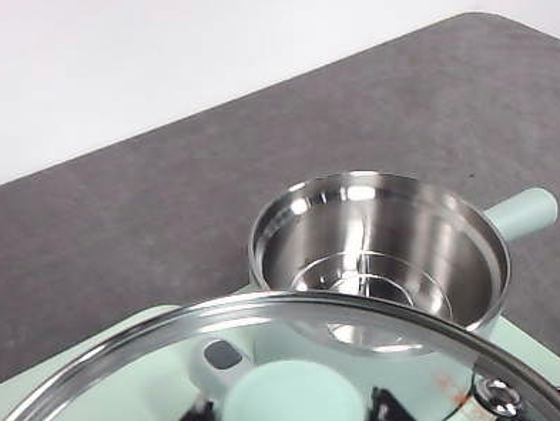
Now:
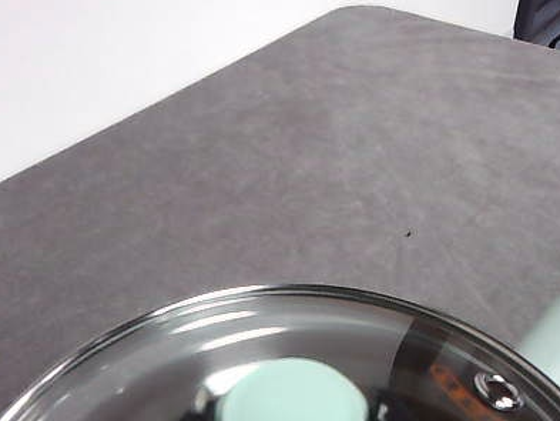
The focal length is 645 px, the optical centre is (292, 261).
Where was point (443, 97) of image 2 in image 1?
[525, 91]
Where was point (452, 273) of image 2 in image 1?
[494, 202]
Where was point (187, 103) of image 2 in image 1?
[336, 71]
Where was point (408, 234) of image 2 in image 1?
[471, 175]
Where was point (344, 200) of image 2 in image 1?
[433, 149]
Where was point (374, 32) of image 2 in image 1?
[486, 35]
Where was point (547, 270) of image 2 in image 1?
[559, 210]
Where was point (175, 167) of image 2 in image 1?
[323, 113]
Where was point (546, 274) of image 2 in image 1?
[557, 212]
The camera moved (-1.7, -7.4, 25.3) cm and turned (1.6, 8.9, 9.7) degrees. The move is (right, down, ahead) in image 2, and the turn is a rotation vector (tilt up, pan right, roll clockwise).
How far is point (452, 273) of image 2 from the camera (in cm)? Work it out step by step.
Match in image 1: (494, 202)
Lens distortion: small
With the camera's turn undone = (494, 202) rotated by (-1.6, -8.9, -9.7) degrees = (378, 198)
Shift in y = 198 - 273 = -75 px
Pixels from centre = 198 - 261 = -63 px
Depth = (focal length · move down - pixels from centre · move ahead) / shift = (645 · (-7.4) - (-63) · 25.3) / (-75) = (-4773 - (-1593.9)) / (-75) = -3179.1 / (-75) = 42.4 cm
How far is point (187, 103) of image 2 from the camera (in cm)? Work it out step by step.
Match in image 1: (336, 71)
Lens distortion: small
With the camera's turn undone = (336, 71) rotated by (-1.6, -8.9, -9.7) degrees = (205, 93)
Shift in x = 205 - 187 = 18 px
Pixels from centre = 205 - 292 = -87 px
Depth = (focal length · move right - pixels from centre · move ahead) / shift = (645 · (-1.7) - (-87) · 25.3) / 18 = (-1096.5 - (-2201.1)) / 18 = 1104.6 / 18 = 61.4 cm
